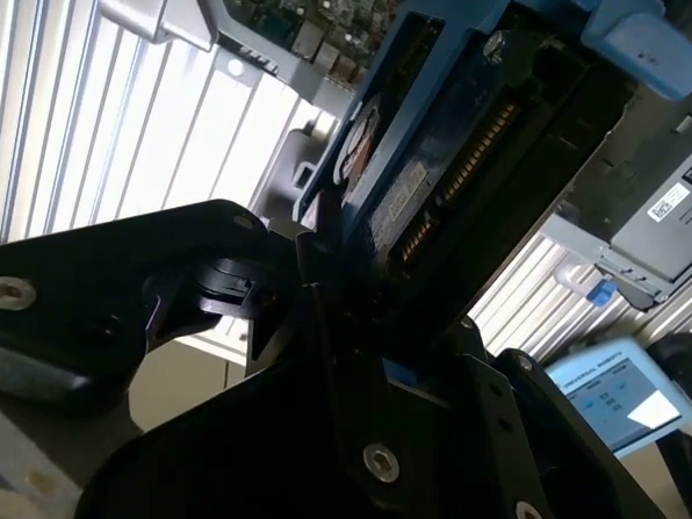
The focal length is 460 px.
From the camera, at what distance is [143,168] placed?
458mm

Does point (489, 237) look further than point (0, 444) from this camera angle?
Yes

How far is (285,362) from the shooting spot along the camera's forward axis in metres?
0.088

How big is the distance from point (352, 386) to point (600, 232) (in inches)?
11.84

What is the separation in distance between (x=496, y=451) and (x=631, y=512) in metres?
0.031

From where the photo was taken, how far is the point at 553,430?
0.336 feet

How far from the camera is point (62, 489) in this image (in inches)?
2.30

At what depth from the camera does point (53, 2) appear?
0.382m

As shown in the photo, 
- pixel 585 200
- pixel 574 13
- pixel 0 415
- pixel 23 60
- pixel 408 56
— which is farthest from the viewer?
pixel 23 60

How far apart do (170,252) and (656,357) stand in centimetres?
67.7

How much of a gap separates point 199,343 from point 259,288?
50.7 cm

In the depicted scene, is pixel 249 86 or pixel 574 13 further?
pixel 249 86

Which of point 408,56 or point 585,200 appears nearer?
point 408,56

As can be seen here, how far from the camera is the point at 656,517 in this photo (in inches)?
3.39

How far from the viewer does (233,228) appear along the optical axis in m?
0.106

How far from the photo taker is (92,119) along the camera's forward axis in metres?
0.432

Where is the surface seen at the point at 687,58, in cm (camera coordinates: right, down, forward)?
(5.9, -3.5, 7.8)

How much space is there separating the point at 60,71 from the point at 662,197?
1.618 feet

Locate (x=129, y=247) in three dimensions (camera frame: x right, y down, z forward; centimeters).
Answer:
(-4.1, -0.2, 8.6)

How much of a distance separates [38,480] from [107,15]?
0.259 m

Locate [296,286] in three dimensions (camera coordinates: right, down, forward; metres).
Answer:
(-0.011, 0.006, 0.108)

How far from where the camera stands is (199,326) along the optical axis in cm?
10.3

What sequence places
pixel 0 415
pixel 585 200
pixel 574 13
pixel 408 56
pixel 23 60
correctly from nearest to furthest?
pixel 0 415
pixel 574 13
pixel 408 56
pixel 585 200
pixel 23 60
